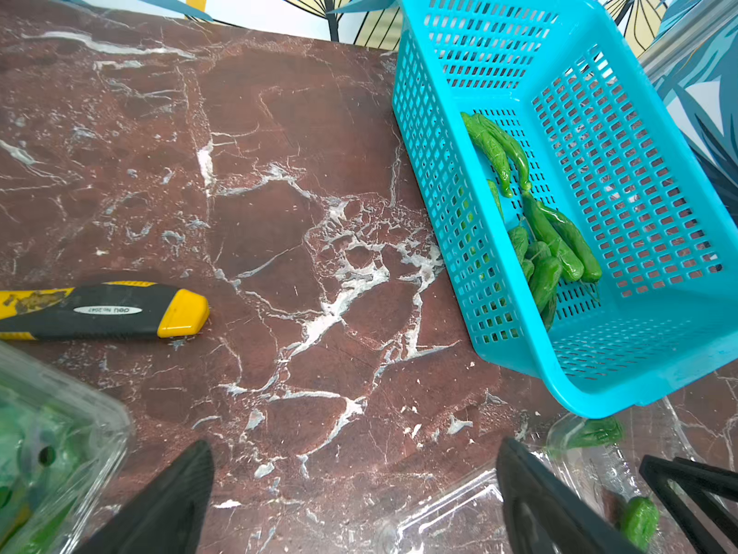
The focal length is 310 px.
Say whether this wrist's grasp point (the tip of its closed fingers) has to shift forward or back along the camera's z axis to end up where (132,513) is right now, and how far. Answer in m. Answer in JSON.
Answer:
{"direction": "back", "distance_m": 0.031}

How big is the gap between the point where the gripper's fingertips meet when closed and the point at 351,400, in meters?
0.155

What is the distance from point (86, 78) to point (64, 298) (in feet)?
0.628

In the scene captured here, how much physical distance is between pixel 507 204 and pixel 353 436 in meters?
0.281

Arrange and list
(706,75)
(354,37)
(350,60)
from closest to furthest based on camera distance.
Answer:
(350,60) → (354,37) → (706,75)

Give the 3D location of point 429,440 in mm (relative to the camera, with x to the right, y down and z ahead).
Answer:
(49, 124, 255)

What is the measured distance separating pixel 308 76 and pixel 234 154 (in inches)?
5.00

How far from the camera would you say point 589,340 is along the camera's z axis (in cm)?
29.3

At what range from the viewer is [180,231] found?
24.1 cm

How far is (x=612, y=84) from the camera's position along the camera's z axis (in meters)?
0.342

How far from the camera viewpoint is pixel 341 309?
0.264 m

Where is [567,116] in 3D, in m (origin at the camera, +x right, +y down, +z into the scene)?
(0.235, -0.179, 0.381)

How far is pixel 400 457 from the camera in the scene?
0.244m

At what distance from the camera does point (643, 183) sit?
330mm

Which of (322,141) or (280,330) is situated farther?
(322,141)

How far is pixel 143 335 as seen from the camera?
19.9 cm

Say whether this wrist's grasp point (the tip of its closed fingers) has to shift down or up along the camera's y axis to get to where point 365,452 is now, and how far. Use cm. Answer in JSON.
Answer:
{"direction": "down", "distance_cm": 7.5}

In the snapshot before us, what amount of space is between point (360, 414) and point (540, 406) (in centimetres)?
17.6

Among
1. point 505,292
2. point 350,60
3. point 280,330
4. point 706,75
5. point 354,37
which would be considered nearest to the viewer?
point 505,292

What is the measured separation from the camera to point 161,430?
199mm

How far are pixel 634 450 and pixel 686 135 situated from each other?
49.0cm

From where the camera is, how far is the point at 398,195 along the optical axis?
32.1 centimetres

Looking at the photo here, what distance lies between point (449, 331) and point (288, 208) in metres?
0.181

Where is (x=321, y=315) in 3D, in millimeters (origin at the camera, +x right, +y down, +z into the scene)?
(-40, 30, 258)

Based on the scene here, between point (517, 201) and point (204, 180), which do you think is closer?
point (204, 180)

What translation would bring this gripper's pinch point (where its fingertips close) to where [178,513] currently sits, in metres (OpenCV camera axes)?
(-0.043, 0.005, -0.020)

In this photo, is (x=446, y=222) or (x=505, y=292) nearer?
(x=505, y=292)
